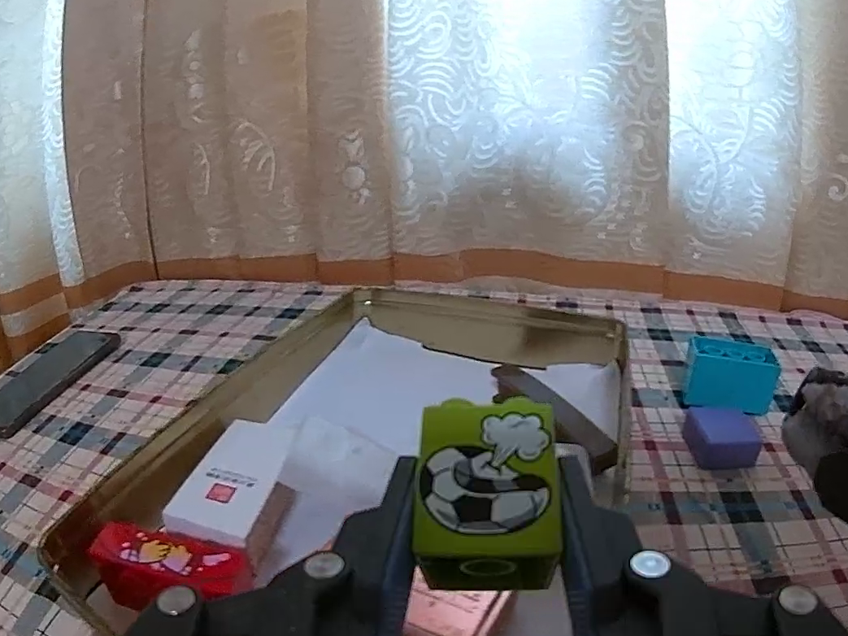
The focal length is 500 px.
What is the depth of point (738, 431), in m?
0.26
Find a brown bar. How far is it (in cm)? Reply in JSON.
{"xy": [574, 426], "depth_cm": 24.4}
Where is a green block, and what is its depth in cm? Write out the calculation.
Location: (489, 525)
Edge pixels: (417, 495), (558, 492)
Apparent size = sqrt((558 - 417)^2 + (495 - 492)^2) = 141 px
True size ≈ 3.0 cm
Distance = focal length * true size / apparent size = 500 * 3.0 / 141 = 10.6 cm
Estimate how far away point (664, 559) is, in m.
0.08
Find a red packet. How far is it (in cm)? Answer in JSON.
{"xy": [141, 562], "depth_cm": 13.2}
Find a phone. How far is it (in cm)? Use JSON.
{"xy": [68, 359], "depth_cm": 31.9}
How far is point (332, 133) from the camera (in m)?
0.43
